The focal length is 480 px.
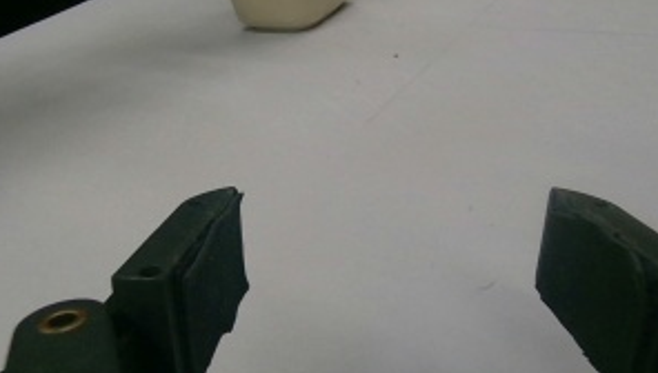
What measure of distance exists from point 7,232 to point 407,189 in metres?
0.195

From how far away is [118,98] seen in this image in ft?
1.144

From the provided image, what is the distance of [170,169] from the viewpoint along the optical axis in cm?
25.7

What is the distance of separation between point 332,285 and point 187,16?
0.387m

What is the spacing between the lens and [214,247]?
83 mm

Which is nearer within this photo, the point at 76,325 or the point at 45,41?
the point at 76,325

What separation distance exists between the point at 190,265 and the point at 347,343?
90 mm

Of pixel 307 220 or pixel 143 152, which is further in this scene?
pixel 143 152

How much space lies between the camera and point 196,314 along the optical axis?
0.075 metres

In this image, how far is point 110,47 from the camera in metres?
0.447

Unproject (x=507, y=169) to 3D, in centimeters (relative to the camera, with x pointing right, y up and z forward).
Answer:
(7.6, 0.7, 20.1)

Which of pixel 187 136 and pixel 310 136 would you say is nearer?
pixel 310 136

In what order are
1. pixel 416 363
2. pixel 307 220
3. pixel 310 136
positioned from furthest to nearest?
pixel 310 136 > pixel 307 220 > pixel 416 363

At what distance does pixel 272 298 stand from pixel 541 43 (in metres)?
0.226

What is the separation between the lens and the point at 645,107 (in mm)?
215

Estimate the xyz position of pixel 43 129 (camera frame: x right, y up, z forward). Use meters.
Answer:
(-0.189, 0.037, 0.331)

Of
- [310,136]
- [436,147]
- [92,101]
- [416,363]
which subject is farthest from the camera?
[92,101]

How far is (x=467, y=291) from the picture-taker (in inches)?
6.17

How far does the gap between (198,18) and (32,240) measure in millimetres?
296

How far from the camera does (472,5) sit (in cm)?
35.7

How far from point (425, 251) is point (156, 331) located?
0.122 m

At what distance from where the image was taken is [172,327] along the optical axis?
0.226 feet

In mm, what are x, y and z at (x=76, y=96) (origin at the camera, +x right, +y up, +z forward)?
(-186, 66, 368)
